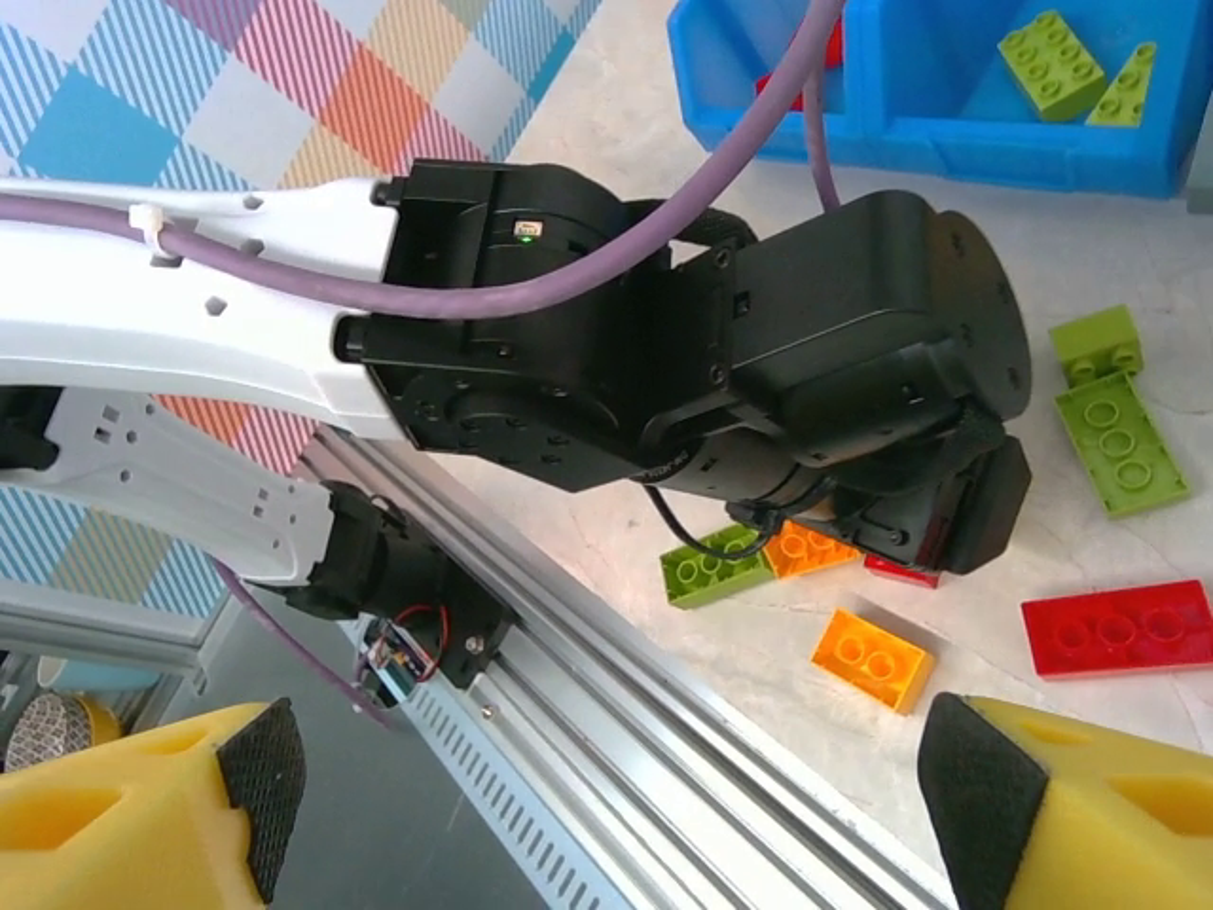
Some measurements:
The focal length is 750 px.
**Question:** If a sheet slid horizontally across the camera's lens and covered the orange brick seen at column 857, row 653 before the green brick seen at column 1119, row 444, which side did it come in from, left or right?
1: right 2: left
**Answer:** 2

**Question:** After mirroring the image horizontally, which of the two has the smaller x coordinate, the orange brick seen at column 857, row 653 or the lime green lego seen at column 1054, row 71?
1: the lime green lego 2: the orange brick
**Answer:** 1

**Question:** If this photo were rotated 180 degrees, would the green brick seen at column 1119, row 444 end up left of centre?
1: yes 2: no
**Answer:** 1

